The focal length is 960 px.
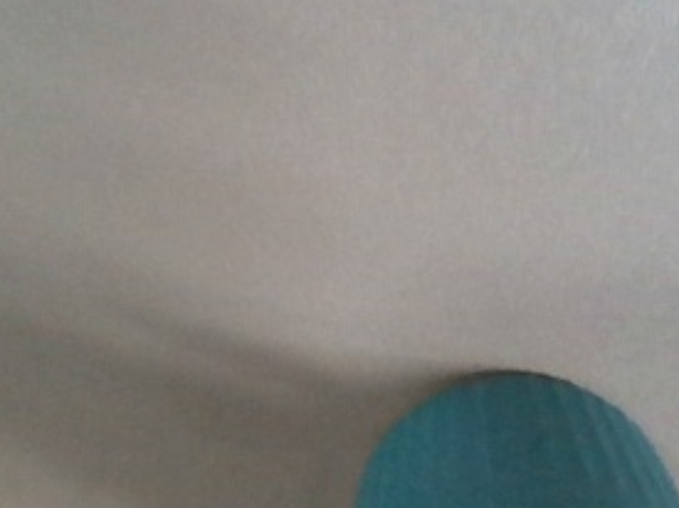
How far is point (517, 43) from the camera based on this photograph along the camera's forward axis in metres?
0.198

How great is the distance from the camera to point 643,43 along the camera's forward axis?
19.5 centimetres

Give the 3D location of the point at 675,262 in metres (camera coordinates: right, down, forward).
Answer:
(0.073, 0.002, 0.206)

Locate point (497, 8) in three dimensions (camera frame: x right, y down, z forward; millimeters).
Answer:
(32, -50, 197)

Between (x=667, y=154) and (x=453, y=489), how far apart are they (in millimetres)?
86

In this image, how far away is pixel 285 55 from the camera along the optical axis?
20.4 centimetres

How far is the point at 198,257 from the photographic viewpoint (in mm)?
217

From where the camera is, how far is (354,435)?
0.734ft

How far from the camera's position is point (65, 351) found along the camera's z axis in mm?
226

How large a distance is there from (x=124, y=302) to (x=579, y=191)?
0.105 m

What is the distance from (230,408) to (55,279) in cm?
5.0

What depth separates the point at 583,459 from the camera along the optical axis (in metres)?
0.175

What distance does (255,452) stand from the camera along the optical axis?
0.746 ft

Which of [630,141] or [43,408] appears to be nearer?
[630,141]

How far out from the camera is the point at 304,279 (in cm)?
21.6

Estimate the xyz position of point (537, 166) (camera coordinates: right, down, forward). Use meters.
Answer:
(0.042, -0.018, 0.203)

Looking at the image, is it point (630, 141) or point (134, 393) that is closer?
point (630, 141)

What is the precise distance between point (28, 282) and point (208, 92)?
0.062 meters

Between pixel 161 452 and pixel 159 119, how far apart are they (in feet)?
0.261

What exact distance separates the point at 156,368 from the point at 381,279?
5.8cm
